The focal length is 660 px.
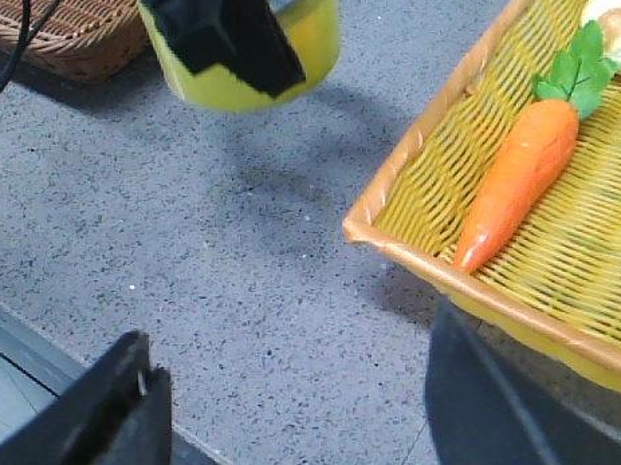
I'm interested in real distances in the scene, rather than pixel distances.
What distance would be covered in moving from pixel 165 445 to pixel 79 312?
277mm

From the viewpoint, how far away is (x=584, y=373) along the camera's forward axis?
319mm

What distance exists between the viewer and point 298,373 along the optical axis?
0.347m

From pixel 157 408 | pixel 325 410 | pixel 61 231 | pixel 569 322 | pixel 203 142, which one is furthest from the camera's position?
pixel 203 142

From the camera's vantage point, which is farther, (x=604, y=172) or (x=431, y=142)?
(x=604, y=172)

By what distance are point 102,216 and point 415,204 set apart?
0.647 feet

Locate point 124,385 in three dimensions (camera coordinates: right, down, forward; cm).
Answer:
(-2.6, 2.1, 9.3)

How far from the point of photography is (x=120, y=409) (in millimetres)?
90

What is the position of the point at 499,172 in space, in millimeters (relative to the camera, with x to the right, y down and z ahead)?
(109, -35, 388)

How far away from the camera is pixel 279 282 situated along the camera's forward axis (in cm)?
38.3

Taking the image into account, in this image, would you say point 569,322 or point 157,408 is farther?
point 569,322

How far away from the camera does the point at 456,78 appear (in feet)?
1.317

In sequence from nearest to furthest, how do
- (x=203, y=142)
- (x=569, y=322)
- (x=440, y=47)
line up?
(x=569, y=322) → (x=203, y=142) → (x=440, y=47)

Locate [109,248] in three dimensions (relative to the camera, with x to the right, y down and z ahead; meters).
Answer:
(-0.123, 0.010, 0.400)

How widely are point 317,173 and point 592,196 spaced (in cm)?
17.0

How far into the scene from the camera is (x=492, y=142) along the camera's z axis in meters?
0.418

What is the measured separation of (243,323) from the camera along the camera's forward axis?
0.366 m

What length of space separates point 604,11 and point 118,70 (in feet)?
1.160

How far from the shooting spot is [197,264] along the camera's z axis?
39.2cm

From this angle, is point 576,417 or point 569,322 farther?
point 569,322

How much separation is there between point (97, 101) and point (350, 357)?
0.919 ft

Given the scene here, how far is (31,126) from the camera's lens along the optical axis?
471 mm

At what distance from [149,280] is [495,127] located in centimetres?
23.5
